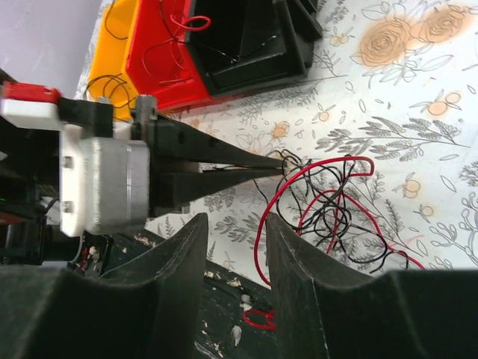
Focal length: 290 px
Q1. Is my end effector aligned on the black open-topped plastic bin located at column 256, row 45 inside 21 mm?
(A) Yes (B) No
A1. B

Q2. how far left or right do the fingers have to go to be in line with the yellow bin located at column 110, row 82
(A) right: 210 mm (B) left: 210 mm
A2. B

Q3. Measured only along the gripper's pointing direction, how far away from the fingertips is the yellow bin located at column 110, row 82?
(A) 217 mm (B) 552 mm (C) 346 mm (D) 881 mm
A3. C

